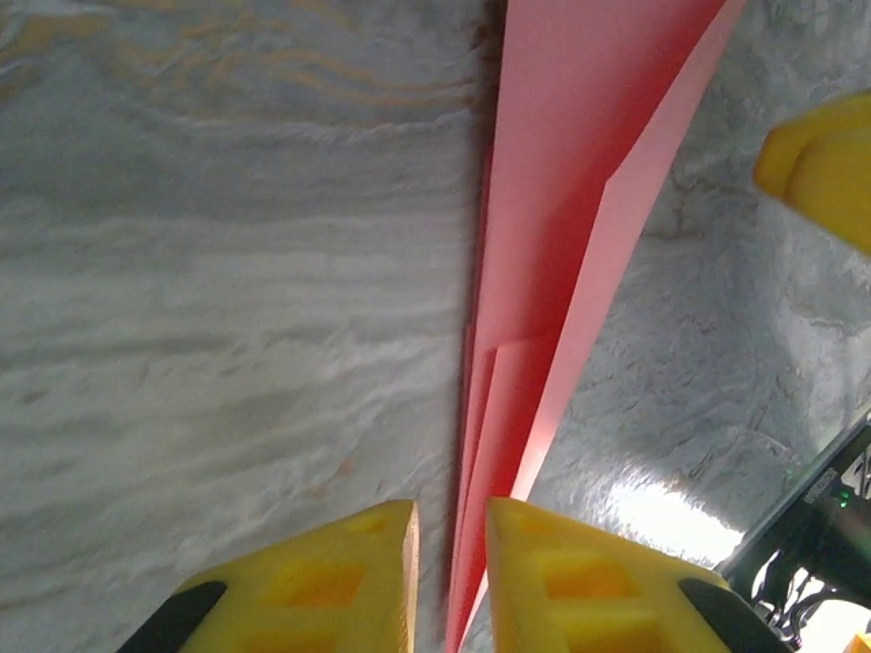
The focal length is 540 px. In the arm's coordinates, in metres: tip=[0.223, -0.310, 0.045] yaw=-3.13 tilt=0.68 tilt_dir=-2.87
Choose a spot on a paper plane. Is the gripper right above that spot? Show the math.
Paper plane: at (572, 163)
Spot straight below the gripper: (361, 455)
Gap right in the picture ≈ 0.057 m
Gap up in the picture ≈ 0.061 m
Picture right, in the arm's axes = (cos(yaw), sin(yaw)) = (cos(-3.13), sin(-3.13)) = (-1.000, -0.012)
Picture up, in the arm's axes = (-sin(yaw), cos(yaw)) = (0.012, -1.000)
Move = gap right × picture right + gap up × picture up = 0.057 × (-1.000, -0.012) + 0.061 × (0.012, -1.000) = (-0.056, -0.062) m
Target = tip + move = (0.223, -0.310) + (-0.056, -0.062) = (0.167, -0.372) m
Length of the move = √((-0.056)² + (-0.062)²) = 0.084 m
Lined up (within 0.02 m)? 0.084 ≥ 0.02, so no
